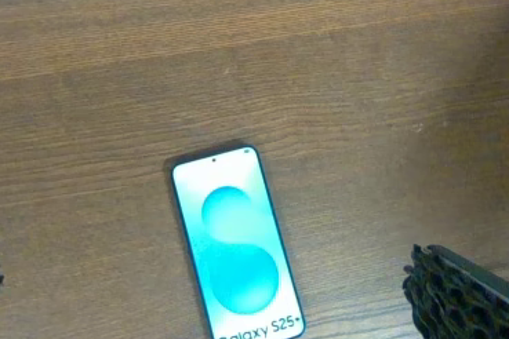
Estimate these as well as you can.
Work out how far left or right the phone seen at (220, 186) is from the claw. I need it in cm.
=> right: 0.8 centimeters
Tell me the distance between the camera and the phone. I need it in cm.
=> approximately 37.0 centimeters
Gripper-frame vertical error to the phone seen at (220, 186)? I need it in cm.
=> down: 14.9 centimeters
